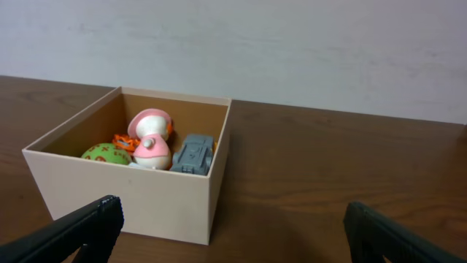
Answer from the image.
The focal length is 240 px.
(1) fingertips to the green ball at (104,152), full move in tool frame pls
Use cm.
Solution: Move the gripper 15.6 cm to the left, 7.3 cm down and 17.8 cm forward.
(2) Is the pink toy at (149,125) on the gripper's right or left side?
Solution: Left, as far as I can tell.
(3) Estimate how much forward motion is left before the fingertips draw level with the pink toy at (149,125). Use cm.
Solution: Roughly 26.1 cm ahead of the tips.
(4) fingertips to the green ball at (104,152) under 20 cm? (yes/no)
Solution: No
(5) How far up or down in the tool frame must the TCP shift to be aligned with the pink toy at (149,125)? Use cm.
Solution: The TCP, moving up or down in the gripper frame to center on the pink toy at (149,125), needs to go 7.2 cm down.
